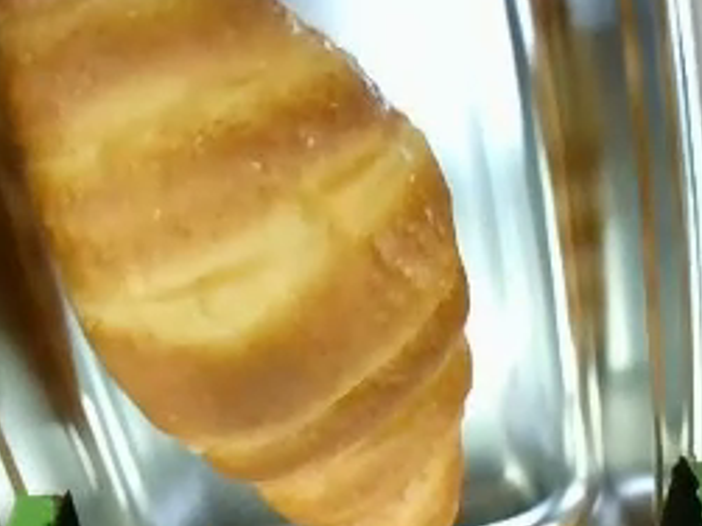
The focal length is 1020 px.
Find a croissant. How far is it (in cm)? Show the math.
Pixel: (230, 250)
Opposite edges: (98, 358), (371, 85)
Size in the image = √((371 − 98)² + (358 − 85)²) = 386 px
Real size ≈ 6.4 cm
Depth = focal length × real size ÷ size in the image = 1020 × 6.4 ÷ 386 = 16.9 cm
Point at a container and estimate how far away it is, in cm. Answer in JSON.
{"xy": [630, 110], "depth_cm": 16.2}
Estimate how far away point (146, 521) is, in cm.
22.1
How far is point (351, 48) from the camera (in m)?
0.187
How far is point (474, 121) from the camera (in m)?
0.195
